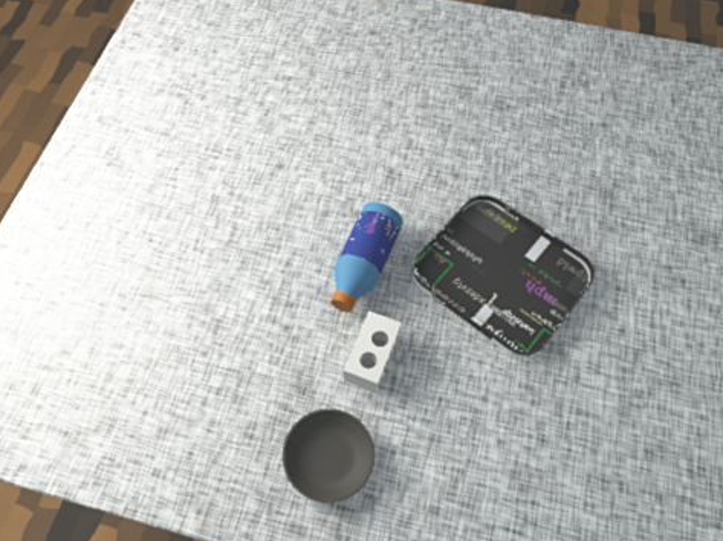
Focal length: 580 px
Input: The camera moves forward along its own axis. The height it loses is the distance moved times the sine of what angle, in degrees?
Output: 62°
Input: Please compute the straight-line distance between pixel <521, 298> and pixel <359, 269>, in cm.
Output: 22.4 centimeters
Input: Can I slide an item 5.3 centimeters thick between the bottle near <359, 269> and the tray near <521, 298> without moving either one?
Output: No
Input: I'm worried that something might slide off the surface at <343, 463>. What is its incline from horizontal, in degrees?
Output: 1°
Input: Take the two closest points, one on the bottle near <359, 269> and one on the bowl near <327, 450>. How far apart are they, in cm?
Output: 12.6 centimeters
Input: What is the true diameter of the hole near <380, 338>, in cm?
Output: 2.1 centimeters
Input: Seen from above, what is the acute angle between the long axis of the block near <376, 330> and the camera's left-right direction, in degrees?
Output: 69°
